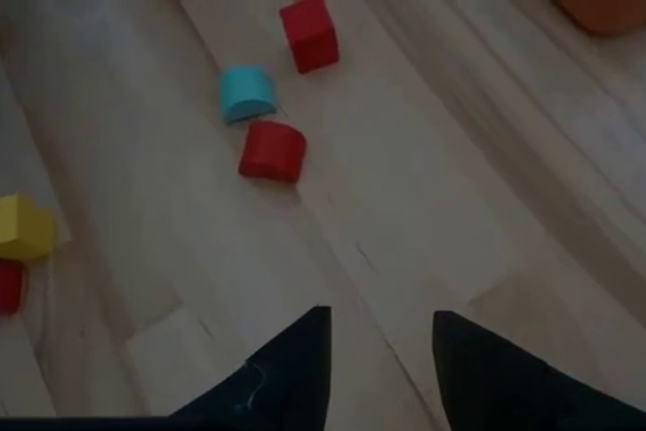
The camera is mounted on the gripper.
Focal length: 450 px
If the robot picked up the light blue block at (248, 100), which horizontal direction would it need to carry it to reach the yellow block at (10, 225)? Left.
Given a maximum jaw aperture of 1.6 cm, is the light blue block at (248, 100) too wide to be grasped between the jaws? Yep.
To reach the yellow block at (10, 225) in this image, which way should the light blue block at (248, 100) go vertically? Down.
